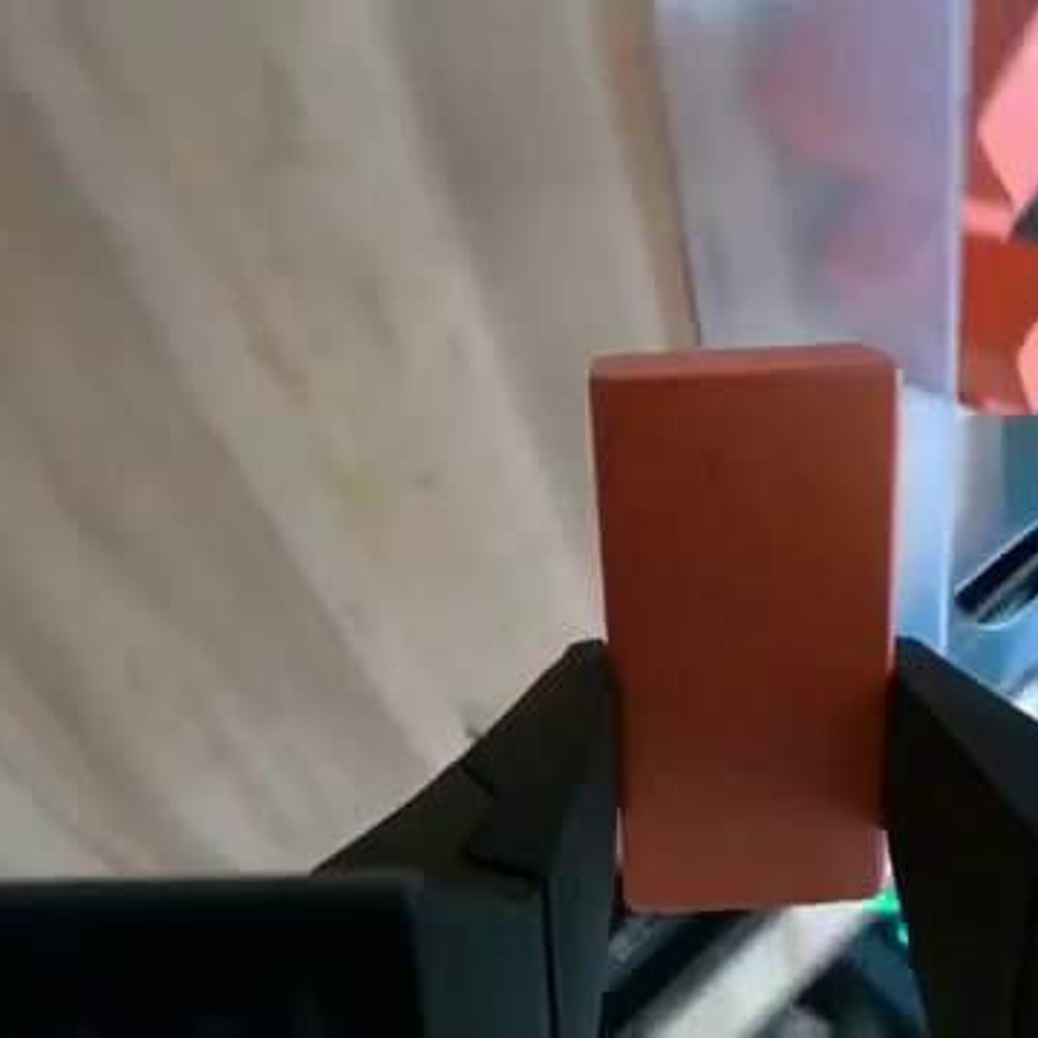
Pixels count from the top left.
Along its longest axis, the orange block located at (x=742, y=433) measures 5.7 cm.
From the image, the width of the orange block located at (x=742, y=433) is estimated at 2.7 cm.
